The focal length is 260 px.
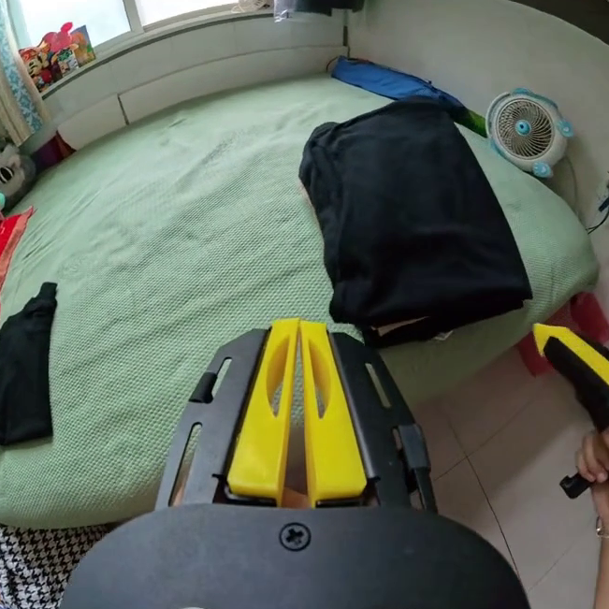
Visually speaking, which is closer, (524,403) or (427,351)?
(427,351)

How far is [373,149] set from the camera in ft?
1.195

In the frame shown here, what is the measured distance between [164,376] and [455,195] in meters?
0.496

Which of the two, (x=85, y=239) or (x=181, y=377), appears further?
(x=85, y=239)

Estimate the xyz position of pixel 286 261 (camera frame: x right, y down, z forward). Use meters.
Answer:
(-0.030, -0.075, 0.456)

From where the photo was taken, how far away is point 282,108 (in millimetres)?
927

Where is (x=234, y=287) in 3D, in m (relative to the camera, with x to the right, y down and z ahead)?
(-0.118, -0.030, 0.440)

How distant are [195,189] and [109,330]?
401mm

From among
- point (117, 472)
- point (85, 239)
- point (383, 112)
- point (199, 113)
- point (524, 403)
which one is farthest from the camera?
point (199, 113)

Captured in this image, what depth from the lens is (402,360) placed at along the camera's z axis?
36.2 centimetres

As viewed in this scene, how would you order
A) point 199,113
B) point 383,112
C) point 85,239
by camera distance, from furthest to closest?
point 199,113 > point 85,239 > point 383,112

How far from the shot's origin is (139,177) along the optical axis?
70.5 cm

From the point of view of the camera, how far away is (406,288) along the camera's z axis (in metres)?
0.295

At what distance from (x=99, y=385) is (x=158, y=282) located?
21.7 centimetres

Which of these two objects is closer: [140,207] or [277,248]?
[277,248]

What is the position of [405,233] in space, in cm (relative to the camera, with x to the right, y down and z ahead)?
(11.9, -8.7, 29.9)

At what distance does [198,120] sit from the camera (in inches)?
37.75

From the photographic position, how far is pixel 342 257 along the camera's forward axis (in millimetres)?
308

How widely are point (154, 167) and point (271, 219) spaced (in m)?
0.546

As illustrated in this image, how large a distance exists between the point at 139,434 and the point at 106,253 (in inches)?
16.95

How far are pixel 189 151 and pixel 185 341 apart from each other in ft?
2.344

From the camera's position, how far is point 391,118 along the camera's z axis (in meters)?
0.395

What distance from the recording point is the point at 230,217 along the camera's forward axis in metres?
0.536
